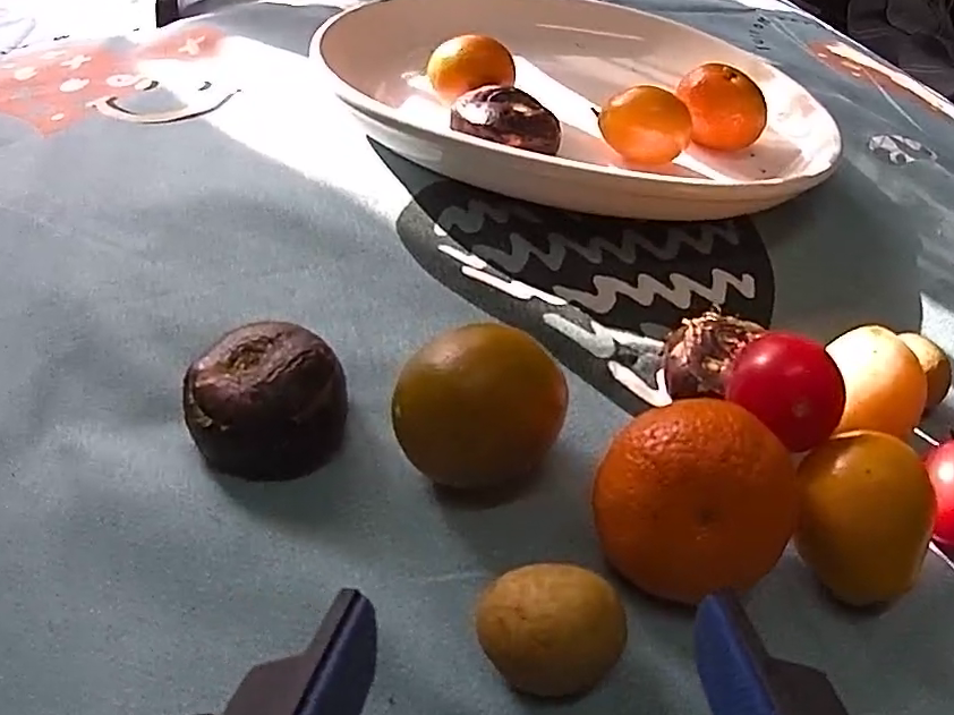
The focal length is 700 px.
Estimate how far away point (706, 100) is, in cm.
29.2
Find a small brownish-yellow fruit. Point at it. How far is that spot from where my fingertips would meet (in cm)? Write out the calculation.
Where the fingertips would meet: at (533, 605), depth ≈ 13.1 cm
Small brownish-yellow fruit: at (548, 622), depth ≈ 12.4 cm
Ahead = object depth - fingertip depth = 12.4 - 13.1 = -0.7 cm
Right of the fingertips ≈ 0.3 cm
Down from the fingertips ≈ 0.2 cm
Straight-line distance = √(ahead² + right² + down²) = √((-0.7)² + 0.3² + 0.2²) = 0.8 cm
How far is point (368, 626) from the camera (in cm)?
10.6
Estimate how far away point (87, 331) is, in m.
0.181
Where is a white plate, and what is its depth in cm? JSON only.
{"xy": [575, 49], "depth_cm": 38.3}
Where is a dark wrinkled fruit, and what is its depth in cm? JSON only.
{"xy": [265, 397], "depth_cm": 15.2}
